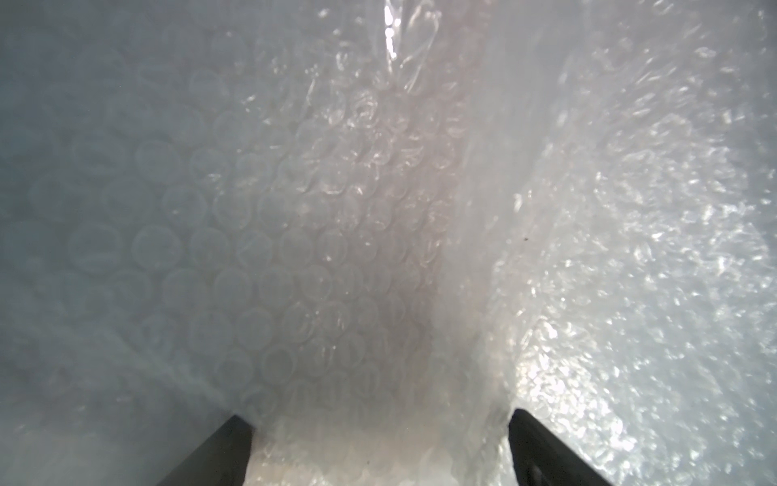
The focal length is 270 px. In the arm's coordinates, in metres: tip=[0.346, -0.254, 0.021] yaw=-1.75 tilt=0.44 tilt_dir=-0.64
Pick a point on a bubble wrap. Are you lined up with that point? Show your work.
Bubble wrap: at (336, 211)
Going straight down, the gripper lands at: (380, 405)
Offset right in the image: about -0.015 m
Offset up in the image: about 0.064 m
Image right, in the arm's axes = (cos(yaw), sin(yaw)) = (cos(-1.75), sin(-1.75)) = (-0.178, -0.984)
Image up, in the arm's axes = (-sin(yaw), cos(yaw)) = (0.984, -0.178)
Move = offset right * image right + offset up * image up = -0.015 * (-0.178, -0.984) + 0.064 * (0.984, -0.178) = (0.066, 0.003) m
New position = tip + move = (0.346, -0.254) + (0.066, 0.003) = (0.412, -0.251) m
Distance to move = sqrt(0.066^2 + 0.003^2) = 0.066 m
Lined up (within 0.02 m)? 0.066 >= 0.02, so no
